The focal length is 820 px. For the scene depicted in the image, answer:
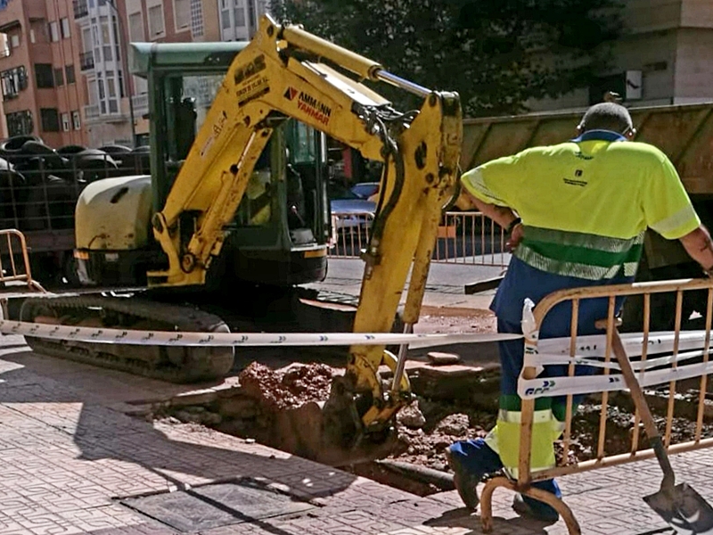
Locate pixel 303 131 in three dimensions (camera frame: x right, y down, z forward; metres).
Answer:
(-0.55, -1.40, 8.40)

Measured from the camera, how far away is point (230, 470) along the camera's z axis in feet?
16.0

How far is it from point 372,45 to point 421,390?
55.7ft

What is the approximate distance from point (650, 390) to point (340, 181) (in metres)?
3.92

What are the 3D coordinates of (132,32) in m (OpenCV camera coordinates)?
(-12.12, -12.70, 43.55)

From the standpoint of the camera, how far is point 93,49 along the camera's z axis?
1798 inches

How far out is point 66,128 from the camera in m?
51.4

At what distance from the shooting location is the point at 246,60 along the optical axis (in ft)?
20.2

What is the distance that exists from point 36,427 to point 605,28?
2124 cm

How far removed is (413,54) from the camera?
22.6 m

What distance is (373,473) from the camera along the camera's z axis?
549cm

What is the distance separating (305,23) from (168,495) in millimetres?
20534

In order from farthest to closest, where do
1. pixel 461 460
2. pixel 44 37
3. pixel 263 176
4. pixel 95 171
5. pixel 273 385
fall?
pixel 44 37, pixel 95 171, pixel 263 176, pixel 273 385, pixel 461 460

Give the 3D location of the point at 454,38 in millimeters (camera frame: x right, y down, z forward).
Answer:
(2651, -6178, 22246)

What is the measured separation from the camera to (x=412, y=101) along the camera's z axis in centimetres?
708

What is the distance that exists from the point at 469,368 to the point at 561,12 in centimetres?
1757

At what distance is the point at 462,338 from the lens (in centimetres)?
418

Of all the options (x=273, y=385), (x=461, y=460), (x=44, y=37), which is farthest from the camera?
(x=44, y=37)

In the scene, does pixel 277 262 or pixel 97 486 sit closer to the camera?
pixel 97 486

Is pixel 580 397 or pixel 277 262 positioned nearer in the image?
pixel 580 397

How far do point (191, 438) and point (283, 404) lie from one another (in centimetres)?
86

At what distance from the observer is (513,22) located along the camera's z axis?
22587 mm

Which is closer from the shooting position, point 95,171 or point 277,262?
point 277,262
